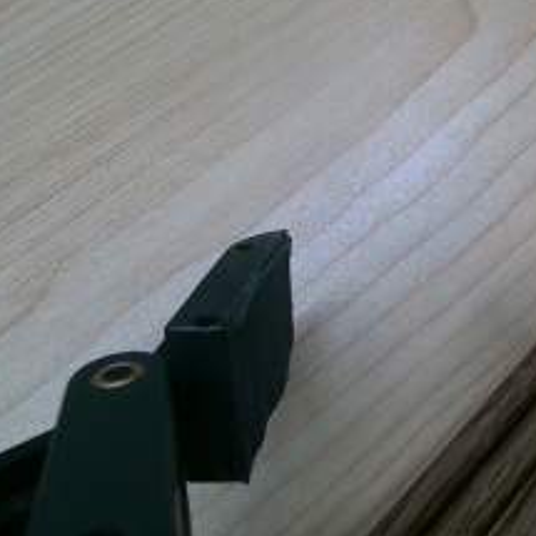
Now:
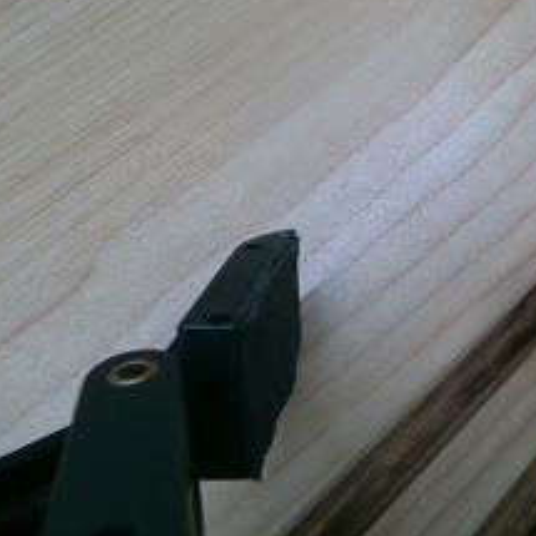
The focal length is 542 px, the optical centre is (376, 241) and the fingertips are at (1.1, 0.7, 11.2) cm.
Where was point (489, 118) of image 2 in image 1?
[443, 145]
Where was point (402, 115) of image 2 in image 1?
[357, 144]
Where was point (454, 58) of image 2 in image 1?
[411, 88]
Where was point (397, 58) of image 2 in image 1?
[356, 87]
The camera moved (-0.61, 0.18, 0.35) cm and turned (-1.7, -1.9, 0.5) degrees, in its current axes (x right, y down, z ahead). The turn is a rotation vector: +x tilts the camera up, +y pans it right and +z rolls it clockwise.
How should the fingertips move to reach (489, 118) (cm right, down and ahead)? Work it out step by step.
Same point in image 1: (443, 145)
Lens distortion: small
Corrected for the turn = (443, 145) rotated by (1.7, 1.9, -0.5) degrees = (461, 127)
Shift in x = 461 - 489 = -28 px
Pixels from centre = 461 - 376 = 85 px
Depth = (focal length * move right - pixels from centre * move ahead) / shift = (542 * (-0.61) - 85 * 0.35) / (-28) = (-330.62 - 29.75) / (-28) = -360.37 / (-28) = 12.9 cm
Right of the camera = (x - centre x) * depth / focal length = (489 - 376) * 12.9 / 542 = 2.7 cm
Down from the camera = (y - centre y) * depth / focal length = (118 - 241) * 12.9 / 542 = -2.9 cm
Offset = (right, down, depth) - fingertips = (2.7, -2.9, 12.9) - (1.1, 0.7, 11.2) = (1.6, -3.6, 1.7) cm
Between the fingers? no
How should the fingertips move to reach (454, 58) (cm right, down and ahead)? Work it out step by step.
Same point in image 1: (411, 88)
Lens distortion: small
Corrected for the turn = (411, 88) rotated by (1.7, 1.9, -0.5) degrees = (428, 70)
Shift in x = 428 - 454 = -26 px
Pixels from centre = 428 - 376 = 52 px
Depth = (focal length * move right - pixels from centre * move ahead) / shift = (542 * (-0.61) - 52 * 0.35) / (-26) = (-330.62 - 18.2) / (-26) = -348.82 / (-26) = 13.4 cm
Right of the camera = (x - centre x) * depth / focal length = (454 - 376) * 13.4 / 542 = 1.9 cm
Down from the camera = (y - centre y) * depth / focal length = (58 - 241) * 13.4 / 542 = -4.5 cm
Offset = (right, down, depth) - fingertips = (1.9, -4.5, 13.4) - (1.1, 0.7, 11.2) = (0.8, -5.2, 2.2) cm
Between the fingers? no
